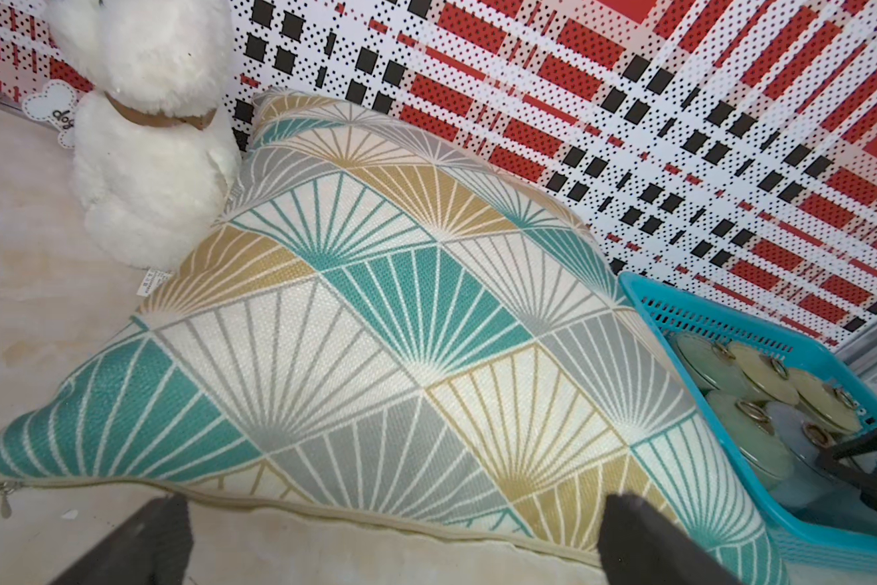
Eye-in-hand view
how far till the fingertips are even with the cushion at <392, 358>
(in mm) 109 mm.
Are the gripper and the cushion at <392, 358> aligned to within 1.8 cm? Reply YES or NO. NO.
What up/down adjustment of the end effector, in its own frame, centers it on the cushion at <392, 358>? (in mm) Down by 44 mm.
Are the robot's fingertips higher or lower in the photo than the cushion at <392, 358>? Lower.
